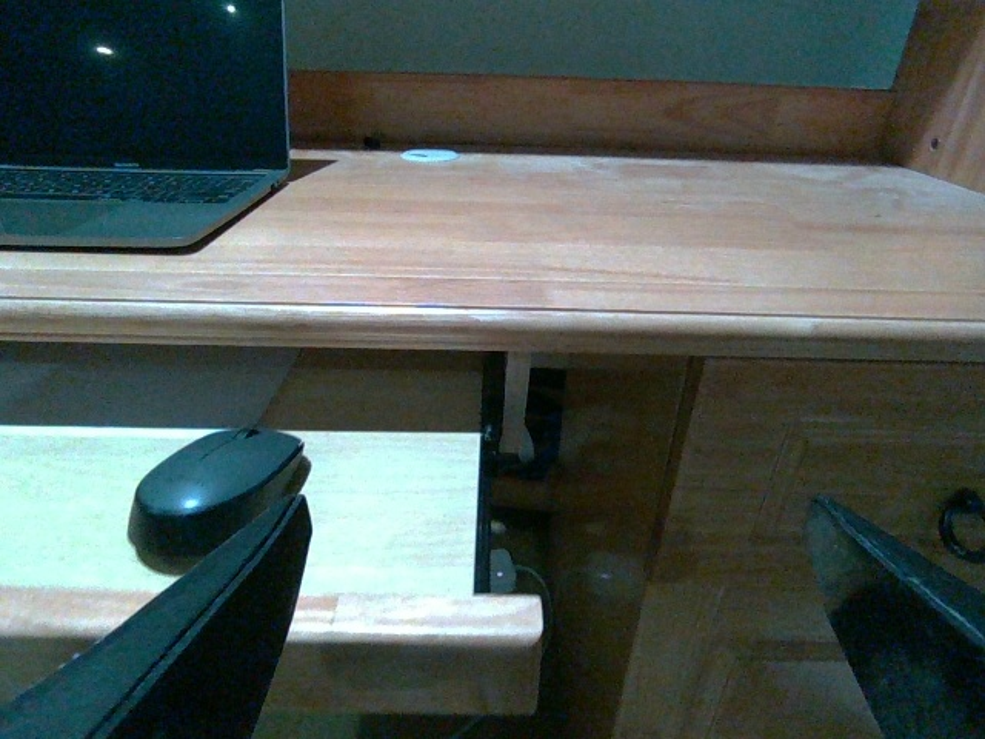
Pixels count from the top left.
Determine how far the end effector tips are from the small black mouse. Roughly is fine. Spell it out. -> Twenty-two centimetres.
Determine the lateral and vertical displacement of the end effector required to align it with the pale pull-out tray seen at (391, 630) in the end effector's frame. Roughly is fine. Spell it out. -> Four centimetres left, ten centimetres down.
gripper pushed 10 centimetres where it points... still short of the pale pull-out tray? (yes/no) -> No.
